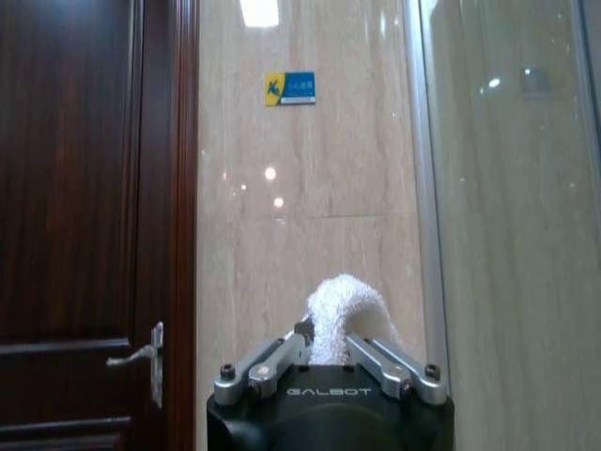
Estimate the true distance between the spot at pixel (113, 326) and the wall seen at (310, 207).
~530 mm
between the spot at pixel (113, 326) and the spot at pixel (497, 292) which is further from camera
the spot at pixel (113, 326)
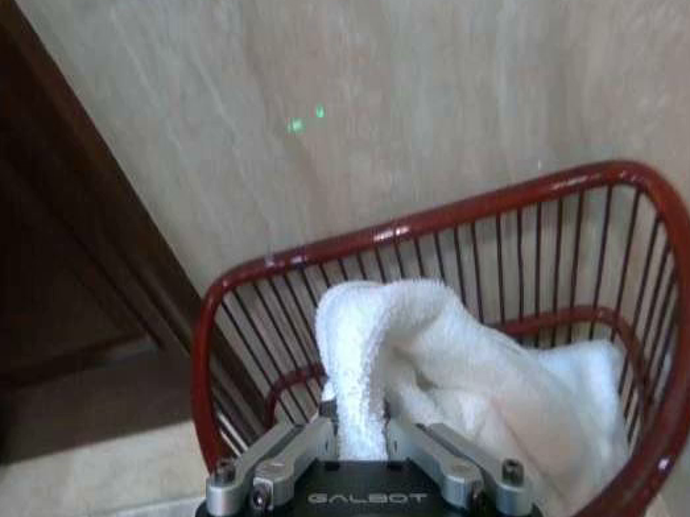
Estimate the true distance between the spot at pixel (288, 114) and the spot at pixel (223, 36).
~65 mm
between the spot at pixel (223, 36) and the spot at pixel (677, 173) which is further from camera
the spot at pixel (677, 173)
